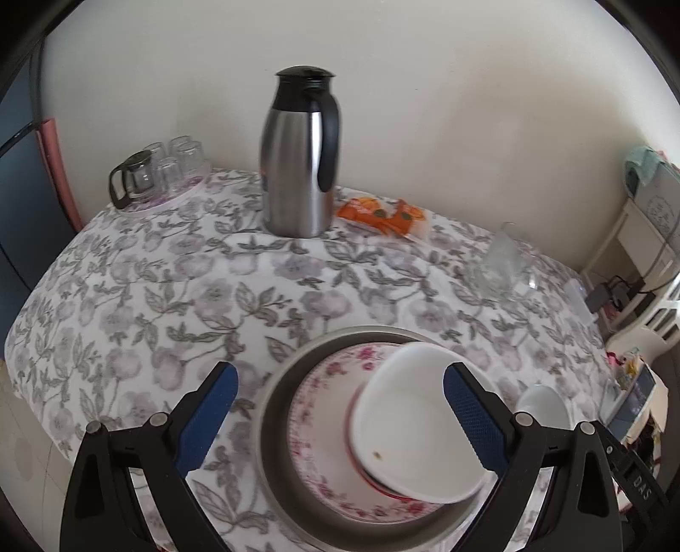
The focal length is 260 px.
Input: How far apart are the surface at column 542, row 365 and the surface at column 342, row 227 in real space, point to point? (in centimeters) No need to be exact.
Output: 42 centimeters
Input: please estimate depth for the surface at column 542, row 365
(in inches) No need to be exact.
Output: 12 inches
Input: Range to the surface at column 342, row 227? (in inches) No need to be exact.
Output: 18 inches
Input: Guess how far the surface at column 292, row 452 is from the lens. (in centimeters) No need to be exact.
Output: 18 centimeters
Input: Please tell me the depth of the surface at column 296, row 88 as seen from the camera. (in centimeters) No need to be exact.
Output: 26 centimeters
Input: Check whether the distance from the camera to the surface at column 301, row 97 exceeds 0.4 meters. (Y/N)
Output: N
